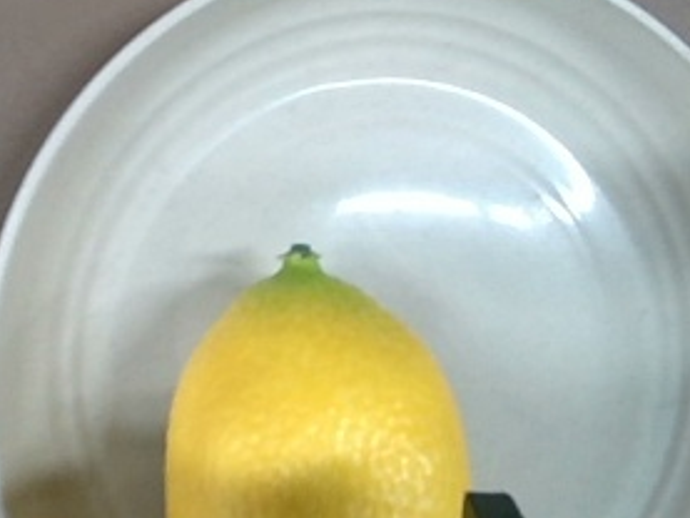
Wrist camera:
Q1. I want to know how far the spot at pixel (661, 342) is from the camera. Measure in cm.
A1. 26

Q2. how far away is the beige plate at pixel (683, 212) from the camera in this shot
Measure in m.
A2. 0.25

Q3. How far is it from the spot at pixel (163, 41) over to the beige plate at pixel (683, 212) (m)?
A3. 0.14

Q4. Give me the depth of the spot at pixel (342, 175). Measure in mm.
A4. 235

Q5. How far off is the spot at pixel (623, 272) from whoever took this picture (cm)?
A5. 26

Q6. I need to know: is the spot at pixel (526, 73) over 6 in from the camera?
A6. Yes.

